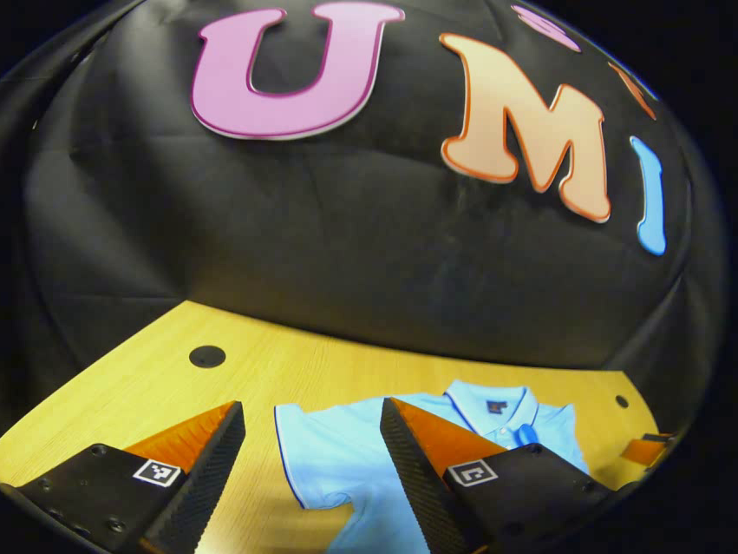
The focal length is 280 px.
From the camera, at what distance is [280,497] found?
157 millimetres

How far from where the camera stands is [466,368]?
0.422 meters

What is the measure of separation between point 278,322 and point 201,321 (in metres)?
0.130

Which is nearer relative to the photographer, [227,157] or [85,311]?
[227,157]

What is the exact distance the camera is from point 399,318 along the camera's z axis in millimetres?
409

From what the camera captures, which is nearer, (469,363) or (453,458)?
(453,458)

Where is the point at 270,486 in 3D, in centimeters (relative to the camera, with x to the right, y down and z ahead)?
(-7.5, 21.0, 16.5)

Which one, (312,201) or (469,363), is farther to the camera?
(469,363)

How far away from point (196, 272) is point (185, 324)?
9.8cm

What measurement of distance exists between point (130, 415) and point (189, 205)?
1.058 ft

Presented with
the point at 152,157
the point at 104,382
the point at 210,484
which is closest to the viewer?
the point at 210,484

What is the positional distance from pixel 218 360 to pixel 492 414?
38.2 cm

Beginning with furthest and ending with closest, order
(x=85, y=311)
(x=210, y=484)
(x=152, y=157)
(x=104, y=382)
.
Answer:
(x=85, y=311) → (x=152, y=157) → (x=104, y=382) → (x=210, y=484)

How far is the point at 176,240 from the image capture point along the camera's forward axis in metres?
0.342

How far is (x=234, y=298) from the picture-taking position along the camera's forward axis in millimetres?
400

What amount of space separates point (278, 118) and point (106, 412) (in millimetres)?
445

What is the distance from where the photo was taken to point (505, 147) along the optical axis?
0.300 metres

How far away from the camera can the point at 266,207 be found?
1.083 feet

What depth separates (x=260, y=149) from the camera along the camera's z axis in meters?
0.296

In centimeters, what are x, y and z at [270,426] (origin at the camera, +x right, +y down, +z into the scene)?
(-9.6, 17.8, 23.7)

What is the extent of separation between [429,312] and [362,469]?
0.860ft

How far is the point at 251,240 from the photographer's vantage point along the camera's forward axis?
351 mm

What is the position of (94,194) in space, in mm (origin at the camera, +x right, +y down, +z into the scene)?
(-461, -177, 279)
